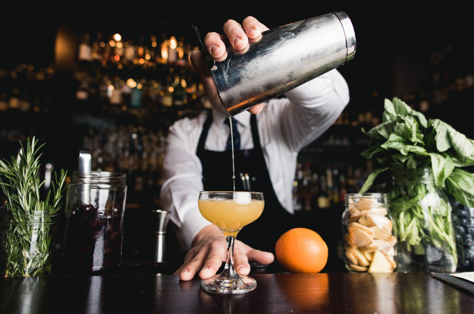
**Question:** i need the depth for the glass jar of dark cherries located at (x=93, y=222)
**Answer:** 54.0 cm.

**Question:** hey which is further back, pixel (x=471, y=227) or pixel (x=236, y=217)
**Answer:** Pixel (x=471, y=227).

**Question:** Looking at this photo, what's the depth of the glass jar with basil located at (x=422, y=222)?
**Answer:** 59.1 cm.

